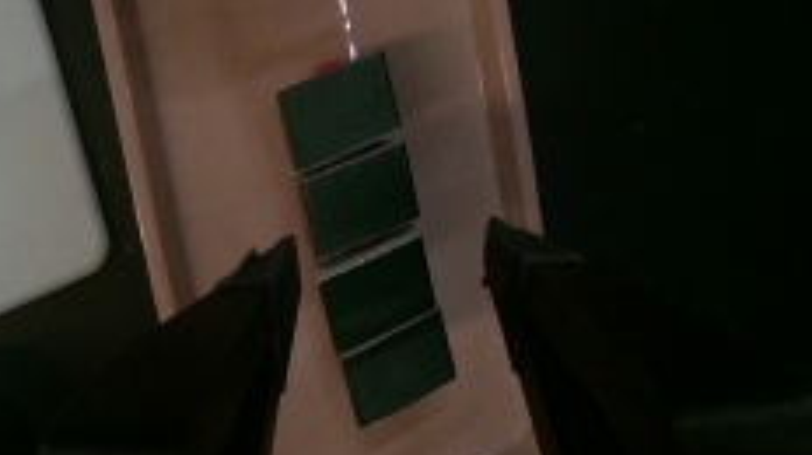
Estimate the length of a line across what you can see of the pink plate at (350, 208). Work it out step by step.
Real span ≈ 15.6 cm
Opposite edges: (145, 249), (533, 172)
Apparent span = sqrt((533 - 145)^2 + (249 - 172)^2) = 396 px
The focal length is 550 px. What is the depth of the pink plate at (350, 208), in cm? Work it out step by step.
Depth = focal length * real span / apparent span = 550 * 15.6 / 396 = 21.7 cm
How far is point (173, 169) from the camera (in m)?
0.211
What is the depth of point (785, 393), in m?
0.073
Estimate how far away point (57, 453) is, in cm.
7.1
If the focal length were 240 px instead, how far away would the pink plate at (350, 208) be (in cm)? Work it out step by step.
Depth = focal length * real span / apparent span = 240 * 15.6 / 396 = 9.5 cm
